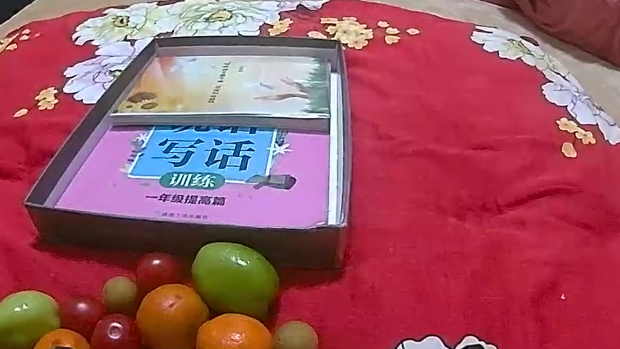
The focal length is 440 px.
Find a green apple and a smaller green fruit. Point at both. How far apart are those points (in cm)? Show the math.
Green apple: pixel (22, 318), depth ~ 22.5 cm
Smaller green fruit: pixel (297, 343), depth ~ 22.6 cm
Gap across the image ~ 16.3 cm
Depth gap = 22.6 - 22.5 = 0.1 cm
Total distance = sqrt(gap across the image**2 + depth gap**2) = sqrt(16.3**2 + 0.1**2) = 16.3 cm
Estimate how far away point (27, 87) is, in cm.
46.0
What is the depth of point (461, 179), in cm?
32.4
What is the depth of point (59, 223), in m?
0.281
